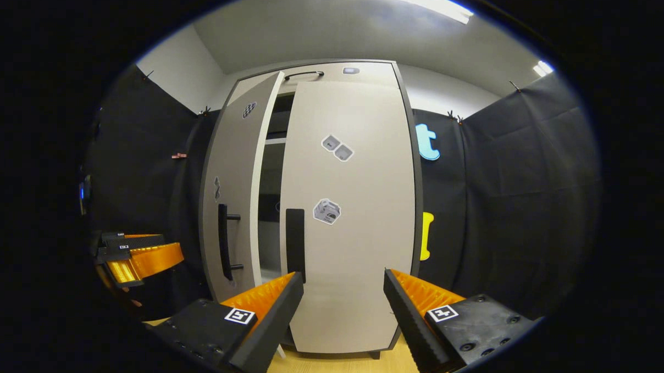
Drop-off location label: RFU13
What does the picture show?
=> A fisheye view of a tall pale cabinet with its left door ajar, seen past black and orange gripper jaws.
Now find how far the tall pale cabinet at pixel (350, 211) is from the surface at (327, 187). (Unit: cm)
=> 6.4 centimeters
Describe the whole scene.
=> A tall pale cabinet with dark edges and a few stickers stands on a light wooden-looking floor, its left door partly open. Black coverings hang on both sides, with a blue t and a yellow letter shape on the right. Black and orange gripper parts reach in from the bottom, and lights shine from the ceiling.
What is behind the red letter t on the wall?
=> The t is blue, and it's on a black covering.
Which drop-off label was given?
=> RFU13
